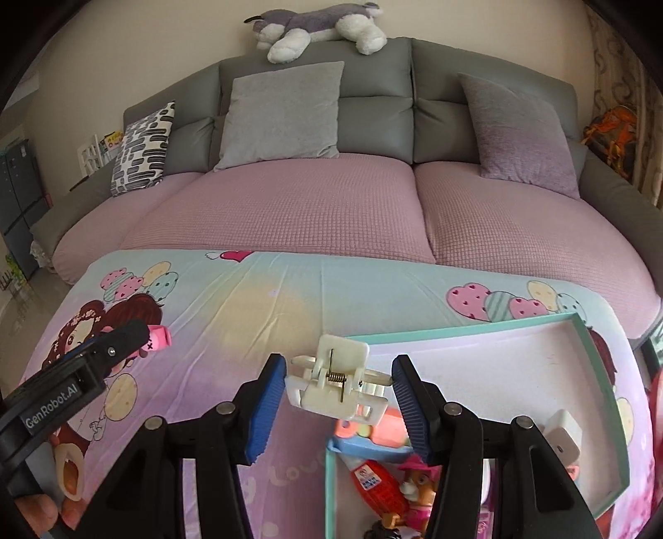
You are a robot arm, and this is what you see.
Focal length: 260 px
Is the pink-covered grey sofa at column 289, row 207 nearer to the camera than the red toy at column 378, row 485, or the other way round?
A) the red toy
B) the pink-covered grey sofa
A)
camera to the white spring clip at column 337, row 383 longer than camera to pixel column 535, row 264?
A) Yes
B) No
B)
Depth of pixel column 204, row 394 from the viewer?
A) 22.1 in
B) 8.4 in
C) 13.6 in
B)
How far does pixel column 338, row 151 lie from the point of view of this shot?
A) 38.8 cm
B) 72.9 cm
B)
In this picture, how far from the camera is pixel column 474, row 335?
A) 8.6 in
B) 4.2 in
A)
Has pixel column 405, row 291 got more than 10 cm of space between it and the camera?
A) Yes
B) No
A)
